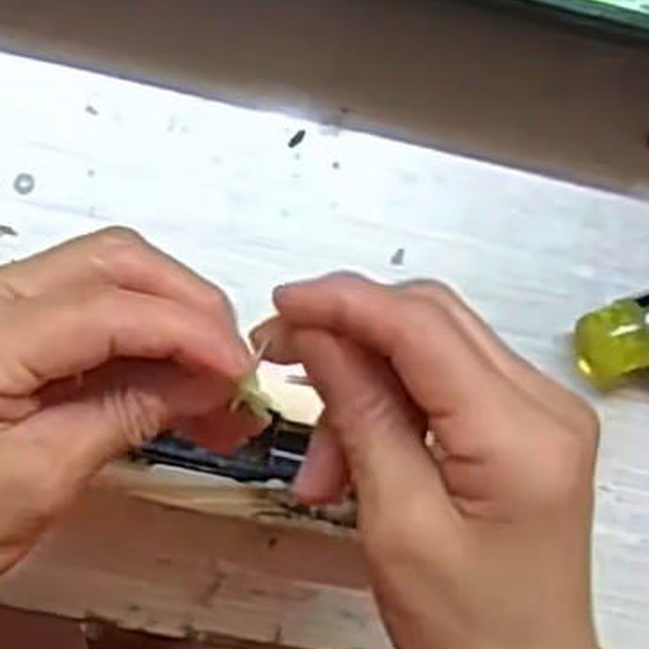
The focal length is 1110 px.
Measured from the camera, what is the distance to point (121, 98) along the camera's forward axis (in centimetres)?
38.3

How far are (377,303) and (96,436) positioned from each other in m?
0.072

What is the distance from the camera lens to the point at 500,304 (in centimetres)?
40.2

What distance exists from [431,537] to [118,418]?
3.04 inches

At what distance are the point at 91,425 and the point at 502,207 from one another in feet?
0.660

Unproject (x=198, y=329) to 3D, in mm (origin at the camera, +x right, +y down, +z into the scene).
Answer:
(-30, 1, 259)

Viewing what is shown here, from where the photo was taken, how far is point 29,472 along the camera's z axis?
0.818 feet

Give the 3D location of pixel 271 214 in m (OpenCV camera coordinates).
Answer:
(-0.019, -0.038, 0.384)

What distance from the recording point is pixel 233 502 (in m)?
0.345

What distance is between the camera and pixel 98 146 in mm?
377

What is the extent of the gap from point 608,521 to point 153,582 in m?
0.158

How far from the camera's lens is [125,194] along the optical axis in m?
0.376

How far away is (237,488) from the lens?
34.4 centimetres

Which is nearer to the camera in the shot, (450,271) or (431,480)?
(431,480)

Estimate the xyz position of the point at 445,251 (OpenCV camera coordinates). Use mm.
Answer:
(42, -26, 400)

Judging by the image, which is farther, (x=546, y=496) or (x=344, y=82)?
(x=344, y=82)

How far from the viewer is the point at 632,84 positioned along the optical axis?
16.59 inches

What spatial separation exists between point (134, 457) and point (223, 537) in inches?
1.64

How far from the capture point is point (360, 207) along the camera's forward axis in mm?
393

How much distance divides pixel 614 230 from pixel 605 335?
1.90 inches

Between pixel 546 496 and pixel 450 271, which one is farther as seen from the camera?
pixel 450 271
